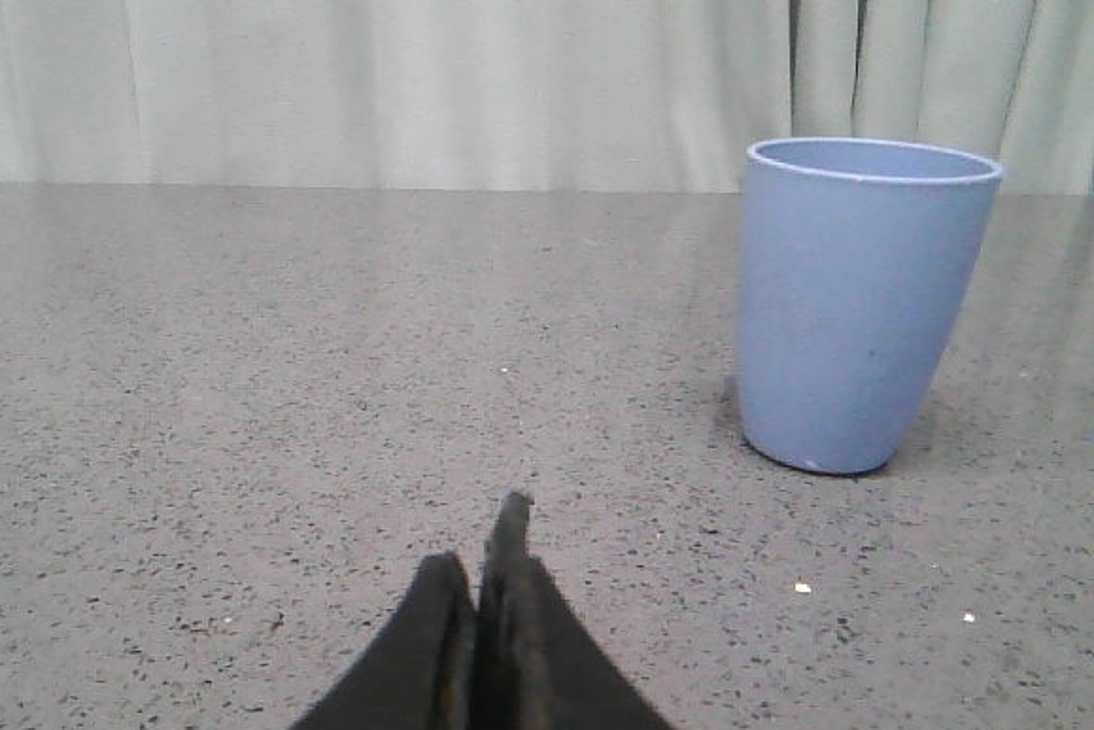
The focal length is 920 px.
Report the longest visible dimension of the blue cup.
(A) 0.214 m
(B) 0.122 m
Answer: B
